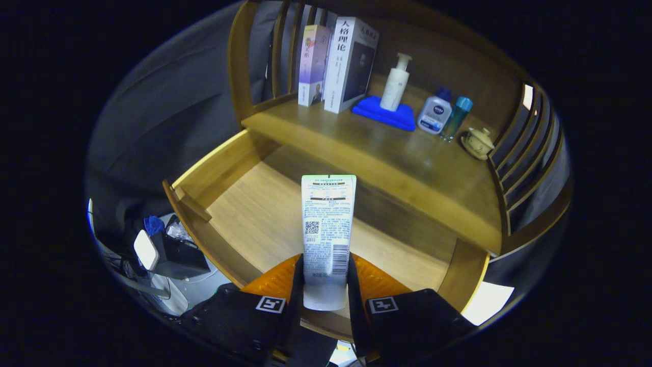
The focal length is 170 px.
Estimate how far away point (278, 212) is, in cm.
29.0
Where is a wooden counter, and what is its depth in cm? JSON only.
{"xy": [377, 153], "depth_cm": 23.8}
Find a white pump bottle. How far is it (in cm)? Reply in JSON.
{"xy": [396, 84], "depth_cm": 26.5}
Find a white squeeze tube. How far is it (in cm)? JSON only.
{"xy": [327, 229], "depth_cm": 11.8}
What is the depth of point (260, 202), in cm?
30.0
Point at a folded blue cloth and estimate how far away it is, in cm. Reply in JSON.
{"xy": [379, 113], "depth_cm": 29.5}
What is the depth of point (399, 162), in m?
0.229
